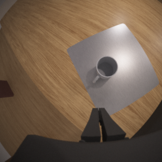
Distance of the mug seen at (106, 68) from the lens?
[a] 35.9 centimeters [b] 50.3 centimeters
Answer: a
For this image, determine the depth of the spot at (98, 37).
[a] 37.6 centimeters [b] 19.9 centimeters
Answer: a
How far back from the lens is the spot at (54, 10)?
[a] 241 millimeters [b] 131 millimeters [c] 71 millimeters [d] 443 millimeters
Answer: d
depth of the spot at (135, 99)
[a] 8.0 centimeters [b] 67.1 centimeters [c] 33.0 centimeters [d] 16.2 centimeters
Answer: c
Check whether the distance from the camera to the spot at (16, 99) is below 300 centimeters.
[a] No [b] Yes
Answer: b
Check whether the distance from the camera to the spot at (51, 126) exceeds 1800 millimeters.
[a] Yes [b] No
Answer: b
